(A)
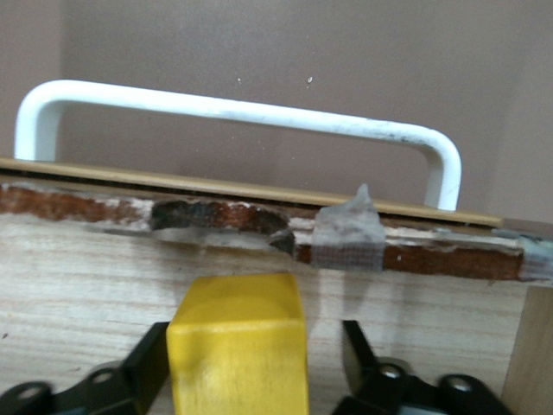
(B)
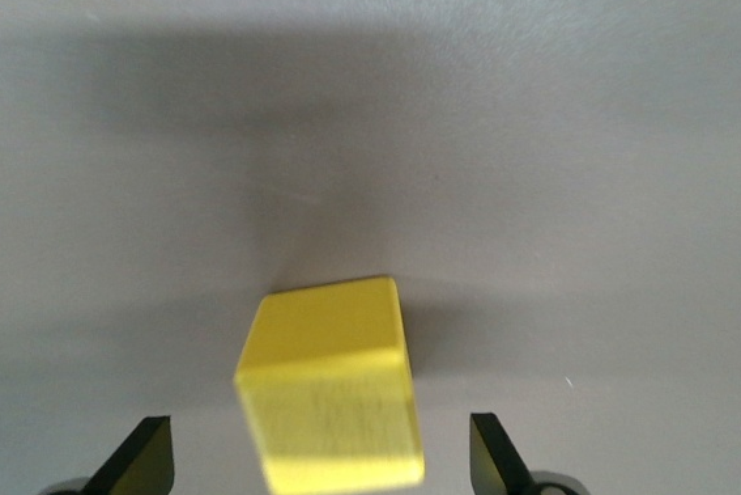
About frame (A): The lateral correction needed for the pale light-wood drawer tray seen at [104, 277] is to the left.
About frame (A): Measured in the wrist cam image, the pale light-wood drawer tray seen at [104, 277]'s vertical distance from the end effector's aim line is 3 centimetres up.
